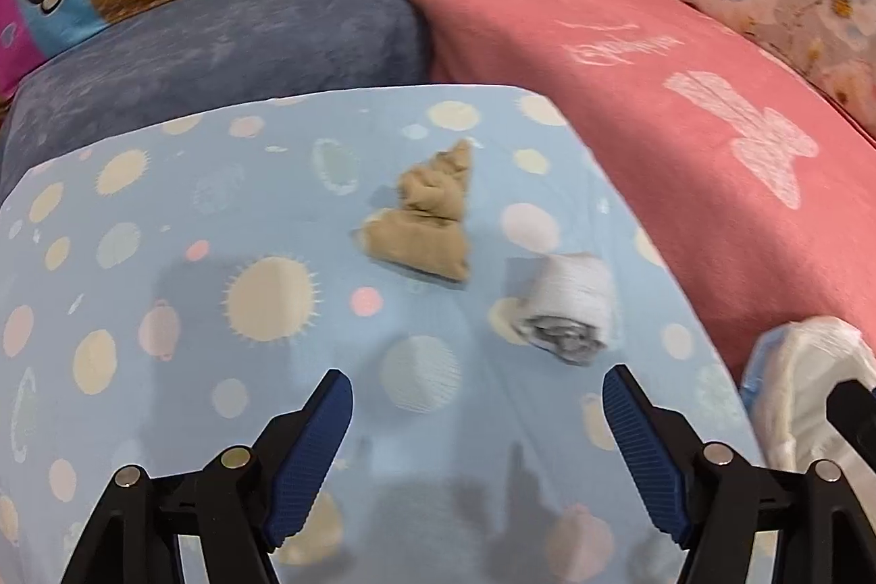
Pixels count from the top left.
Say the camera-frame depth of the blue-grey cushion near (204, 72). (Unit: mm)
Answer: 413
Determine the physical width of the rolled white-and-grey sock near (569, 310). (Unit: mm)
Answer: 55
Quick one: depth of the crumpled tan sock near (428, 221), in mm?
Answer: 261
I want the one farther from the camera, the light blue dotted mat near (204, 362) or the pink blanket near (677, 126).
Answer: pink blanket
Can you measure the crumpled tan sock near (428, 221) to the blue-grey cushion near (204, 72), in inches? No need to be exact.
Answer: 16
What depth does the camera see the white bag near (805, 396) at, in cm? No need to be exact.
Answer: 34
